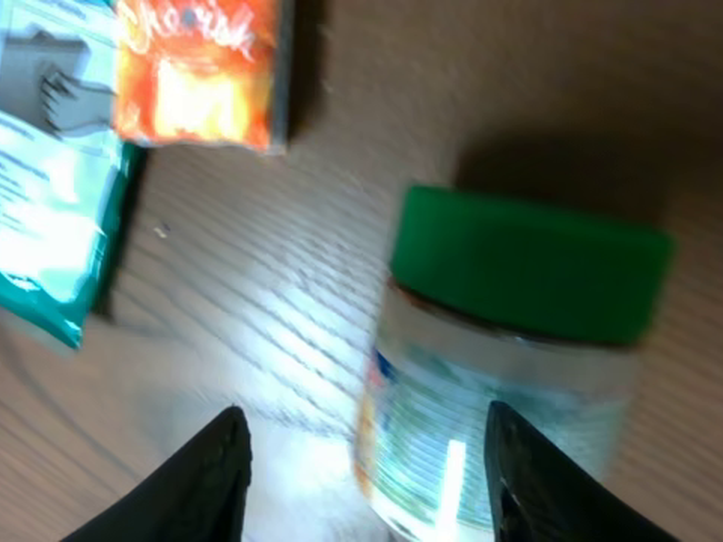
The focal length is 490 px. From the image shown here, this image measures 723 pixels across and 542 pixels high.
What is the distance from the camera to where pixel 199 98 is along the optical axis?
0.457 ft

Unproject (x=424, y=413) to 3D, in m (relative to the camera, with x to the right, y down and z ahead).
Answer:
(0.014, 0.032, 0.109)

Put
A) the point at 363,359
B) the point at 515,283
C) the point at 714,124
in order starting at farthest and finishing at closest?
the point at 363,359 → the point at 714,124 → the point at 515,283

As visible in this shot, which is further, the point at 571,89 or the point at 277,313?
the point at 277,313

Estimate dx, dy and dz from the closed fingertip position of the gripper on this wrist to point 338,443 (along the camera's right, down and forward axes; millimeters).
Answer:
(-8, 32, 95)

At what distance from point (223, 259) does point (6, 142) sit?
0.09 meters

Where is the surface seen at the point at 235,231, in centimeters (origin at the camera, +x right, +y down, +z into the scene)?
(-4.7, -1.5, 18.3)

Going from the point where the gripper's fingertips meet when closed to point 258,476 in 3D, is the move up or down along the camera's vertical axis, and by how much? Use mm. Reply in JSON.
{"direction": "down", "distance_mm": 51}

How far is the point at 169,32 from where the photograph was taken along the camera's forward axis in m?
0.13

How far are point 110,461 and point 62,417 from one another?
3.0 centimetres

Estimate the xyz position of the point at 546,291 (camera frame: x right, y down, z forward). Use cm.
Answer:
(3.8, 0.4, 10.1)

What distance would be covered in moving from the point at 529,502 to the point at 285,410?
13.7cm

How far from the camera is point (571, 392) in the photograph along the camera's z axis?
0.10 metres

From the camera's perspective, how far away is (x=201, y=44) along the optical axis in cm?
13.5

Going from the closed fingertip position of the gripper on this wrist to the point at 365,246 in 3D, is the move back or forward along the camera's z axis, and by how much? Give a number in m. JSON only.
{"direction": "forward", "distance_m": 0.077}

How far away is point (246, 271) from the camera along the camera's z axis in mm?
185

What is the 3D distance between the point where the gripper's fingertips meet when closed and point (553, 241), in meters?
0.06

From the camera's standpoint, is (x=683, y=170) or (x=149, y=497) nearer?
(x=149, y=497)

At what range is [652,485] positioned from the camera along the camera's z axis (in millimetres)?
163

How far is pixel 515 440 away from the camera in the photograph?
3.17 inches

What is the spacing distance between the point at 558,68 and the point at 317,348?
0.406 feet

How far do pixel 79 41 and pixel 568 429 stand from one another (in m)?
0.19

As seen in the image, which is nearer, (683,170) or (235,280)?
(683,170)

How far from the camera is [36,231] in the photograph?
0.19m

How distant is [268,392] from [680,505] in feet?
0.49

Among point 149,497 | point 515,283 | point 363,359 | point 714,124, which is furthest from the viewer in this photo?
point 363,359

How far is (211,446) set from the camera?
7.8 centimetres
